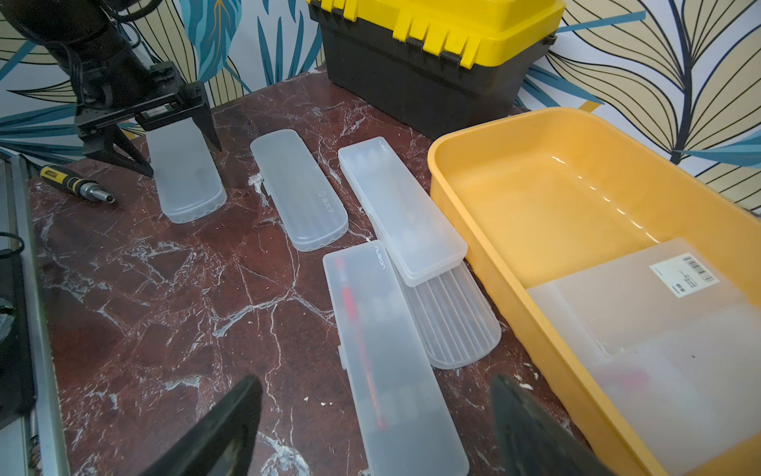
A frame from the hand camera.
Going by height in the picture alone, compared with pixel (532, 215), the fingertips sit lower.
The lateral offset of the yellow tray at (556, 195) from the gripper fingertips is 240 millimeters to the right.
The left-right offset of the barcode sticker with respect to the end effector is 299 millimeters to the right.
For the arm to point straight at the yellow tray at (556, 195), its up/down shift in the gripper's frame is 27 millimeters down.
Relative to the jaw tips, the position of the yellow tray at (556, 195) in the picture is higher.
